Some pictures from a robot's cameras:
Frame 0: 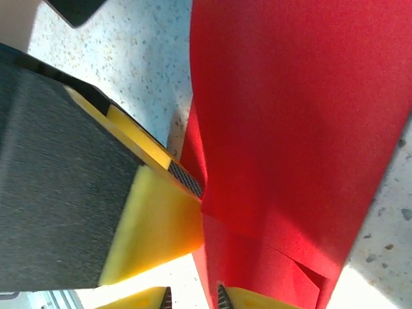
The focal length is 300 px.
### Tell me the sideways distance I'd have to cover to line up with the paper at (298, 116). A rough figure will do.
Right 0.04 metres.

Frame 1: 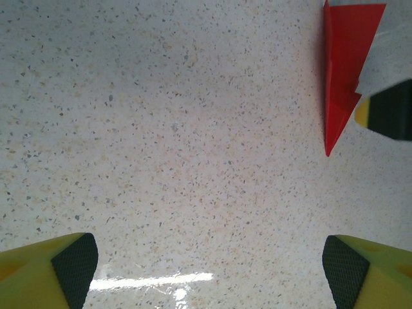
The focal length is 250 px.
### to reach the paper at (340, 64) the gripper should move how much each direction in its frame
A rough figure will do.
Right 0.17 metres, up 0.03 metres, forward 0.29 metres.

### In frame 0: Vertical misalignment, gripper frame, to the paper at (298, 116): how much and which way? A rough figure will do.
Up 0.05 metres.

